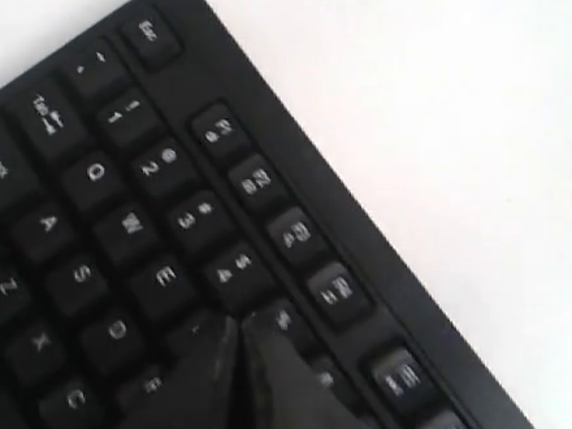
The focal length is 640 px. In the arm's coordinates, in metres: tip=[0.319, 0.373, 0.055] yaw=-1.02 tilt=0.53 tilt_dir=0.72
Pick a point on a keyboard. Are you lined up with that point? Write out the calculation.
Keyboard: pixel (27, 271)
Going straight down, the gripper lands at: (253, 367)
Gap right in the picture ≈ -0.063 m
Gap up in the picture ≈ 0.026 m
Picture right, in the arm's axes = (cos(yaw), sin(yaw)) = (cos(-1.02), sin(-1.02)) = (0.523, -0.852)
Picture up, in the arm's axes = (-sin(yaw), cos(yaw)) = (0.852, 0.523)
Move = gap right · picture right + gap up · picture up = -0.063 · (0.523, -0.852) + 0.026 · (0.852, 0.523) = (-0.011, 0.067) m
Goal = tip + move = (0.319, 0.373) + (-0.011, 0.067) = (0.308, 0.440) m
Distance to move = √((-0.011)² + 0.067²) = 0.068 m
Lined up (within 0.02 m)? 0.068 ≥ 0.02, so no
